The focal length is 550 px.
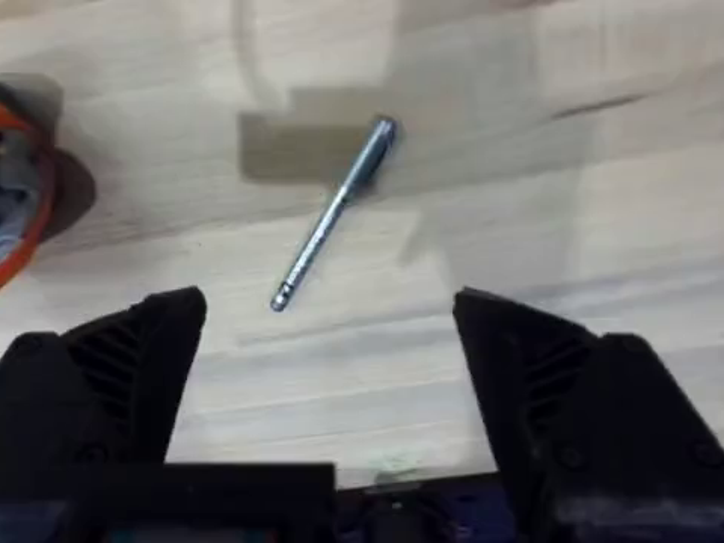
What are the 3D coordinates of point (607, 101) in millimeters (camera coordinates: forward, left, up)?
(307, -132, 92)

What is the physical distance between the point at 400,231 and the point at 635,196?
0.453 ft

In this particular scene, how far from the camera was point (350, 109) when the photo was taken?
30.4 cm

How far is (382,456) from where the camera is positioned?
0.433m

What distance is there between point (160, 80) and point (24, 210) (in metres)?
0.100

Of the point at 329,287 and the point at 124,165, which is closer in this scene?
the point at 124,165

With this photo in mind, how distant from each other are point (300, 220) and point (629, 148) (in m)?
0.192

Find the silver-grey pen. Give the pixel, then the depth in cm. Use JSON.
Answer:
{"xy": [332, 214], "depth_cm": 32.8}

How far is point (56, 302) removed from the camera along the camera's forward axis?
1.178 ft

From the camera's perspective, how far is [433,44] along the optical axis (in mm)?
290

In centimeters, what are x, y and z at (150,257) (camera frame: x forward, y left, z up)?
(34.5, 13.6, 0.9)

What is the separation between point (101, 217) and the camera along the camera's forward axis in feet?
1.084

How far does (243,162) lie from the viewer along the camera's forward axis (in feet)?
1.038

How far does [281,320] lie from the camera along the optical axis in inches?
14.57

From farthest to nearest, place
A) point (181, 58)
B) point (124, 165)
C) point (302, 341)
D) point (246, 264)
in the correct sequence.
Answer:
point (302, 341), point (246, 264), point (124, 165), point (181, 58)

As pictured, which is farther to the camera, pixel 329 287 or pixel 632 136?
pixel 329 287

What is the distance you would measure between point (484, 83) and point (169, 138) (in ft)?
0.583

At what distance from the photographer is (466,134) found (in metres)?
0.313
